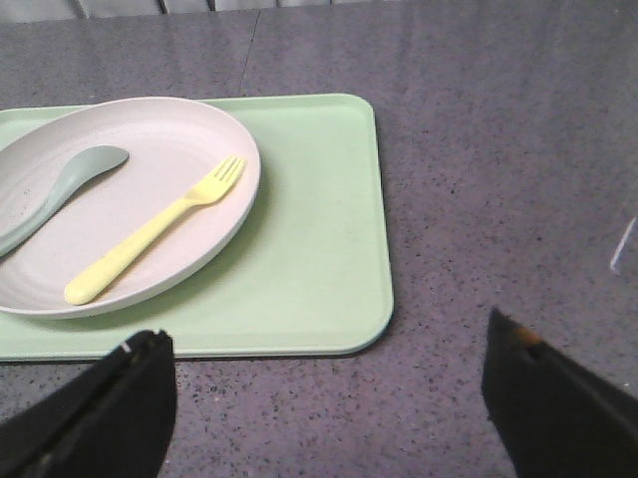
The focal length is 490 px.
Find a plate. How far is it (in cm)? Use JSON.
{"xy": [175, 138], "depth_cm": 42.8}
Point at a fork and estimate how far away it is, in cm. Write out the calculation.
Pixel: (92, 281)
Endpoints: (68, 301), (245, 161)
Apparent size = sqrt((245 - 68)**2 + (301 - 161)**2) = 226 px
Real size ~ 16.0 cm
Depth = focal length * real size / apparent size = 490 * 16.0 / 226 = 34.7 cm
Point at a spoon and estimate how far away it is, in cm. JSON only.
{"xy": [92, 161], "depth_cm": 39.8}
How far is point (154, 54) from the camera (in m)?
0.564
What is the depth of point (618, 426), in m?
0.071
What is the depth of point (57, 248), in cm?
35.5
